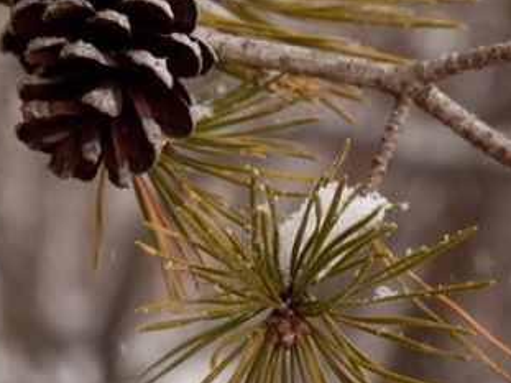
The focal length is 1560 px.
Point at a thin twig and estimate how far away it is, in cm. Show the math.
Location: (388, 140)
Opposite edges: (372, 186), (406, 97)
Size in the image = sqrt((406 - 372)**2 + (186 - 97)**2) = 95 px
Real size ~ 1.9 cm
Distance from the camera = focal length * real size / size in the image = 1560 * 1.9 / 95 = 31.2 cm
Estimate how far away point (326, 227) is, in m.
0.281
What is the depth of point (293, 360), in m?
0.301
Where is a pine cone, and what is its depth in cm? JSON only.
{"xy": [102, 59], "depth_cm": 29.2}
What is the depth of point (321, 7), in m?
0.382
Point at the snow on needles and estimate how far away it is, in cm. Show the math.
Location: (319, 211)
Opposite edges: (278, 242), (383, 196)
Size in the image = sqrt((383 - 278)**2 + (242 - 196)**2) = 115 px
Real size ~ 2.1 cm
Distance from the camera = focal length * real size / size in the image = 1560 * 2.1 / 115 = 28.5 cm
